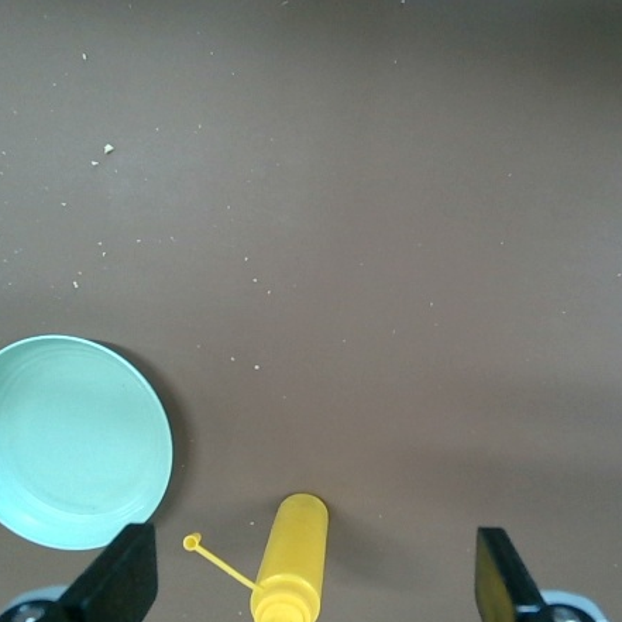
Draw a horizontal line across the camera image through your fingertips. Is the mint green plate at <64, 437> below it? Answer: no
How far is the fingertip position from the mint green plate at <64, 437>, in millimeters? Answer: 432 millimeters
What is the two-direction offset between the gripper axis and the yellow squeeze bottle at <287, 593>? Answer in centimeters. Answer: left 3.5 centimeters; down 13.1 centimeters
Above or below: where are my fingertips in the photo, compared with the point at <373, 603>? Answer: above
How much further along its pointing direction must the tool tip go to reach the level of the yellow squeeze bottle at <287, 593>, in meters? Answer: 0.185 meters
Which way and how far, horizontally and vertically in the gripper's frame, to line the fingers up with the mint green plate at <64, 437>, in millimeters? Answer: left 260 millimeters; down 70 millimeters
